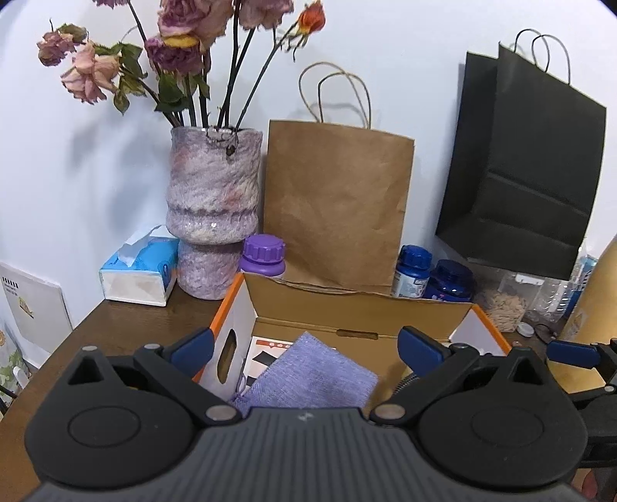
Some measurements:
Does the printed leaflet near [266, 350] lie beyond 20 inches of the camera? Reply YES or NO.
NO.

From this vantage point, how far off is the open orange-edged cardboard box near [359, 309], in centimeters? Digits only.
36.4

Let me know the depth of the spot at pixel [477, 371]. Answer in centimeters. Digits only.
7.8

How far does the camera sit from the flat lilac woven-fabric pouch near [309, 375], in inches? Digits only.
10.3

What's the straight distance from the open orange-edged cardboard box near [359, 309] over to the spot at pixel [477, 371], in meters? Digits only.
0.287

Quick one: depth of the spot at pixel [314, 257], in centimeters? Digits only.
40.7

